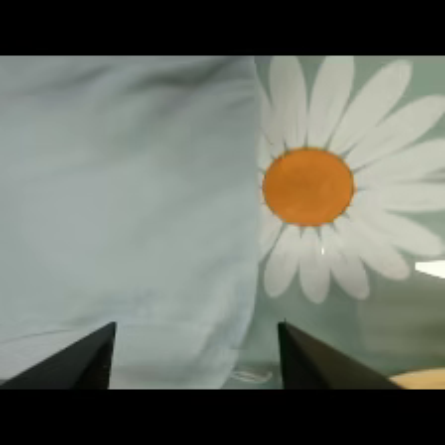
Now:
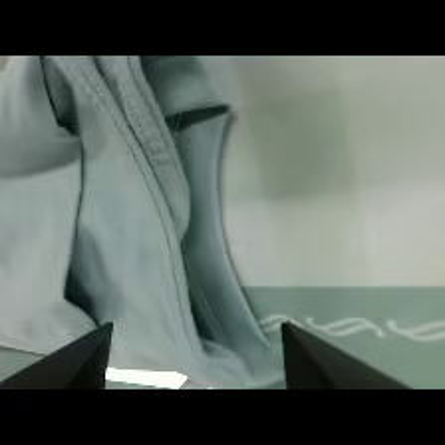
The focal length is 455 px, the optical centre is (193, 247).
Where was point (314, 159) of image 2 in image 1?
out of view
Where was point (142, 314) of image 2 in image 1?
out of view
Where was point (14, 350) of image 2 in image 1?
out of view
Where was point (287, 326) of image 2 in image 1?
on the gripper
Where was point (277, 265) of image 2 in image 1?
out of view
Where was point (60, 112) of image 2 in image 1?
out of view
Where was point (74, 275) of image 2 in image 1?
out of view
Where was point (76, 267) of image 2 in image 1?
out of view
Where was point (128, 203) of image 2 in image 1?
out of view
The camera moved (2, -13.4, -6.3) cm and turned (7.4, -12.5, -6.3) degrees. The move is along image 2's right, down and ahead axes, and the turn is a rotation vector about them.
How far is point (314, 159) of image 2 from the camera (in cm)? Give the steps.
Match in image 1: out of view, so can't triangulate
Depth: about 19.5 cm
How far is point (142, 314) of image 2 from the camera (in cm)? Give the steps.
Match in image 1: out of view, so can't triangulate
Depth: about 27.5 cm
